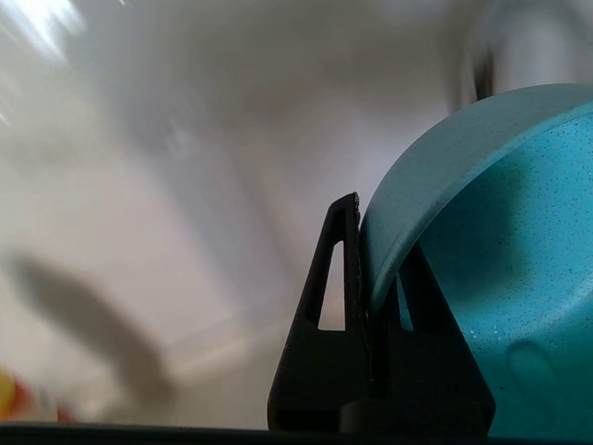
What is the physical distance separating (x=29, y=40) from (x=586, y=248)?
348mm

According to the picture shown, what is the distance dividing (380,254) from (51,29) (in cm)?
30.0

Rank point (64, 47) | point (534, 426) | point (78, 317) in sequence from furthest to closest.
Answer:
1. point (78, 317)
2. point (64, 47)
3. point (534, 426)

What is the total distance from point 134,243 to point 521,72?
1.340 feet

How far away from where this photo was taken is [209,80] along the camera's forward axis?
0.32 metres

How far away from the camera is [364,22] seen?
319 mm

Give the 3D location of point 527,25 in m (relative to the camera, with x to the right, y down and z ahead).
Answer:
(0.210, -0.180, 0.352)

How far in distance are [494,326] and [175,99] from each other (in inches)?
11.03

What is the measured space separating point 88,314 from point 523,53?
1.571 ft

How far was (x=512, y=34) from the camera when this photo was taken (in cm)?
35.4

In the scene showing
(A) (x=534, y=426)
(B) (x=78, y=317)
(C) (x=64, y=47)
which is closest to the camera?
(A) (x=534, y=426)

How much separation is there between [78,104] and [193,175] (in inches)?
3.98

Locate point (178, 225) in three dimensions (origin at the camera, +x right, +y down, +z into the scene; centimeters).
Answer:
(-11.3, 0.3, 39.3)

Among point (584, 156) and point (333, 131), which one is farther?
point (333, 131)

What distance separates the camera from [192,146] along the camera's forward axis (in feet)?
1.15

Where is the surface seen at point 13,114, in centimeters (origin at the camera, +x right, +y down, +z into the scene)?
(-20.9, -8.0, 30.9)

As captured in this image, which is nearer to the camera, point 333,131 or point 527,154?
point 527,154

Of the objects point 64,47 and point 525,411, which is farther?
point 64,47

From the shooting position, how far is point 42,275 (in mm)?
371

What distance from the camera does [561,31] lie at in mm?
361

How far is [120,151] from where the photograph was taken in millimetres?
341

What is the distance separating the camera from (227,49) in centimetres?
31.1

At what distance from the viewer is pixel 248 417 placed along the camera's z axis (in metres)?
0.43
